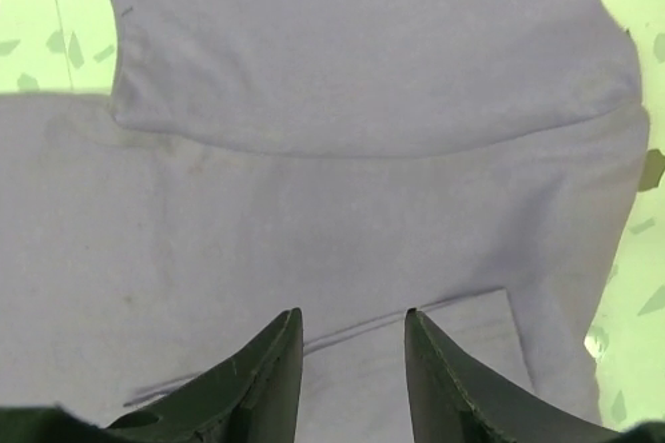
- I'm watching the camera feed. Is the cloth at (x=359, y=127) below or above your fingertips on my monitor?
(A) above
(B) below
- A
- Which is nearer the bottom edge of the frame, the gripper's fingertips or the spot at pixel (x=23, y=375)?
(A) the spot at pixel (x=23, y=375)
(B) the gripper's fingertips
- A
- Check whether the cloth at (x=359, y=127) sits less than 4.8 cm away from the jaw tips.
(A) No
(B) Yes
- A
